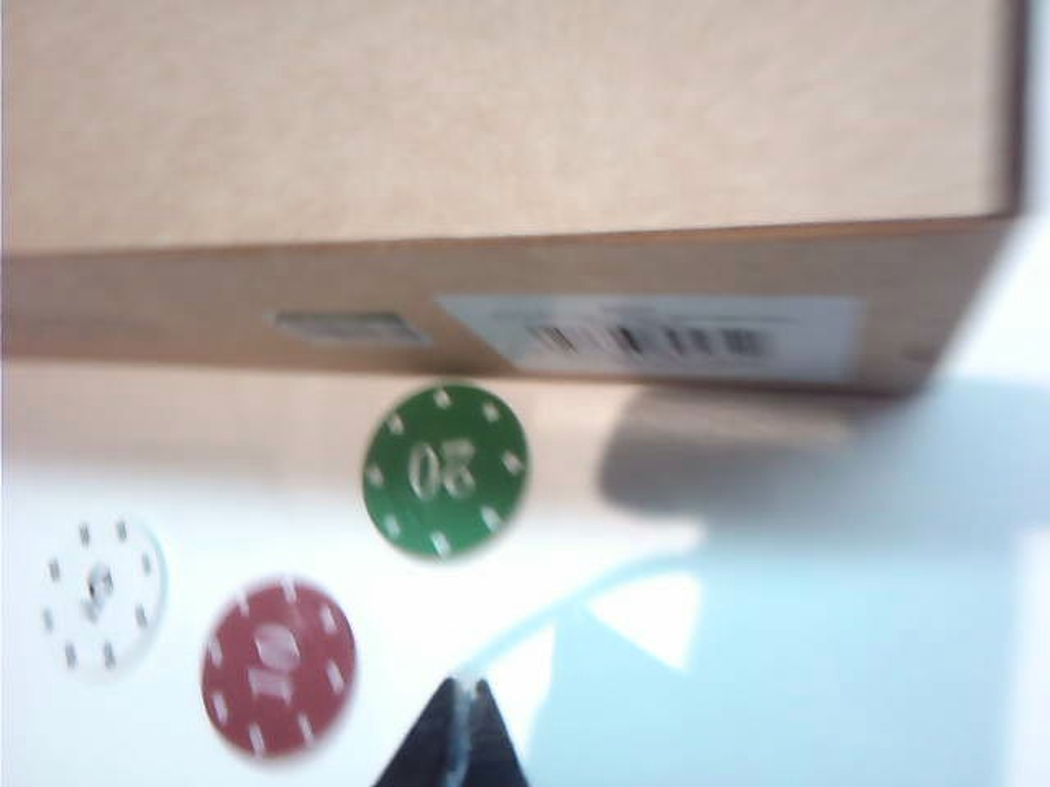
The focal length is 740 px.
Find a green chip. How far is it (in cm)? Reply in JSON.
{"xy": [443, 469], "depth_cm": 16.0}
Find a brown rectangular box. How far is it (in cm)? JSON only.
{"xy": [491, 148], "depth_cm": 9.4}
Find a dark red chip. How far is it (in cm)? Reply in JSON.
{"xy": [279, 668], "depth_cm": 16.2}
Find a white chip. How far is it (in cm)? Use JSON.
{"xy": [102, 594], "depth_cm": 18.3}
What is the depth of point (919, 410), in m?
0.133
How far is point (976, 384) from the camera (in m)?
0.130
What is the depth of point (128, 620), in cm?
17.8
